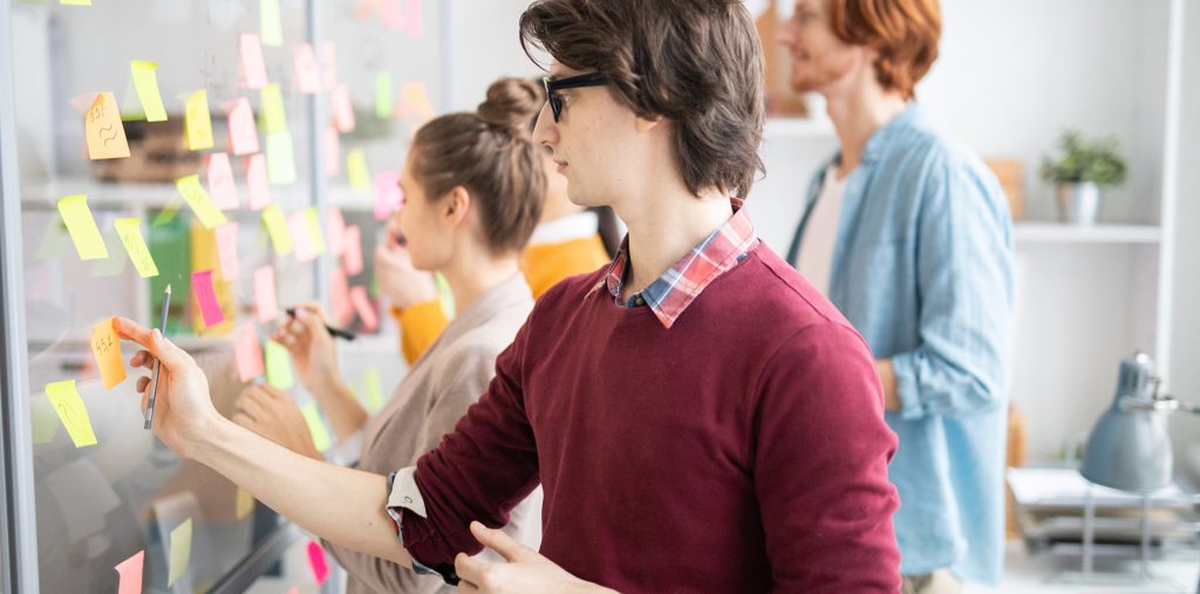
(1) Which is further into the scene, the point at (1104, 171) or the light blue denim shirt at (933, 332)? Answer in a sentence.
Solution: The point at (1104, 171), it's more distant.
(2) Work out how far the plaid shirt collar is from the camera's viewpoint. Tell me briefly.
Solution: Roughly 1.82 m.
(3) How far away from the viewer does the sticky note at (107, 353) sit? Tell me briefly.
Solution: 1.99 m, roughly.
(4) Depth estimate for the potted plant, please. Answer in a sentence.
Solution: The depth is 3.68 m.
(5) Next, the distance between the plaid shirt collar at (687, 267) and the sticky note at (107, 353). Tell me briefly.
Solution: Looks like 0.65 m.
